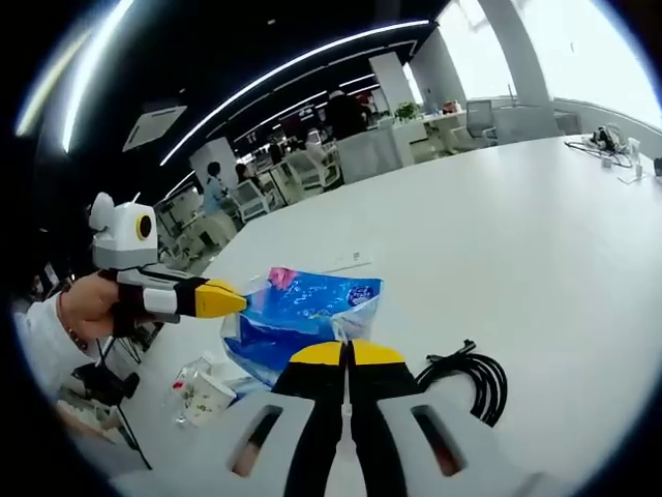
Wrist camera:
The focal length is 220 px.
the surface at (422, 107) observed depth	4.8 m.
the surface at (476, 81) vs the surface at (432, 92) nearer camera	The surface at (476, 81).
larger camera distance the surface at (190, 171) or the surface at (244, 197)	The surface at (190, 171).
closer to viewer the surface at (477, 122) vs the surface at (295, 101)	The surface at (477, 122).
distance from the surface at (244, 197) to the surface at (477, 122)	3.3 m.
